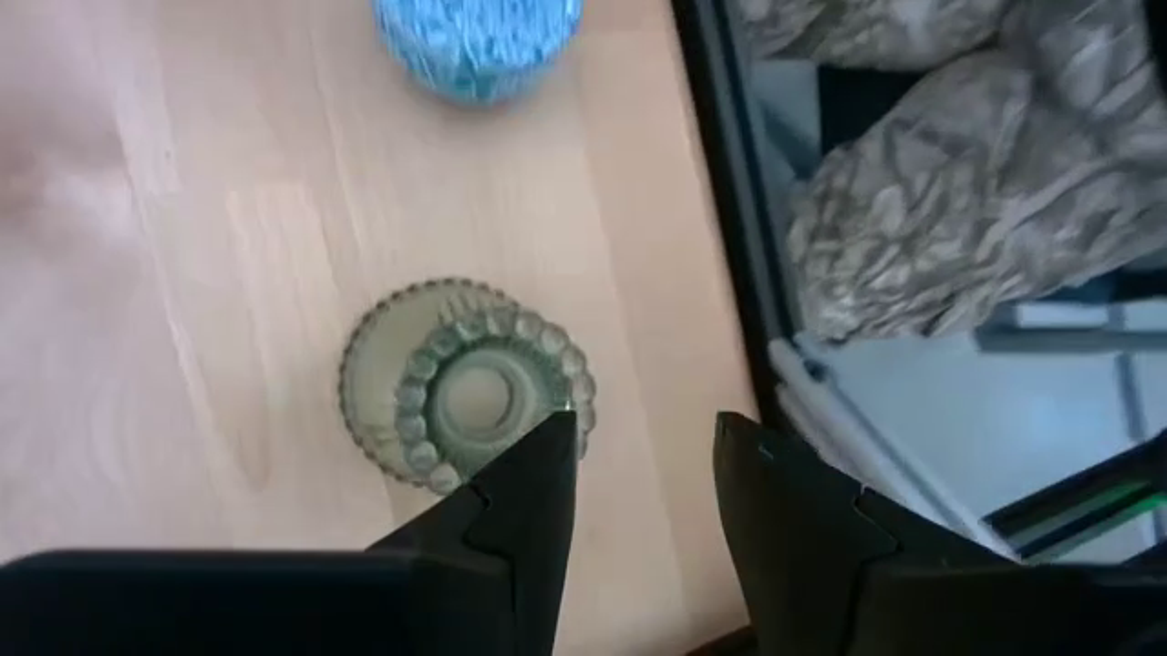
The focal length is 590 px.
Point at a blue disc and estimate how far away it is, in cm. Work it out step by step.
Position in the image: (480, 42)
Endpoints: (391, 51), (558, 51)
Apparent size = 558 - 391 = 167 px
Real size ~ 5.2 cm
Depth = focal length * real size / apparent size = 590 * 5.2 / 167 = 18.4 cm
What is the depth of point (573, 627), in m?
0.212
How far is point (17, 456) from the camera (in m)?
0.160
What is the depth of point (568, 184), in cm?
21.6
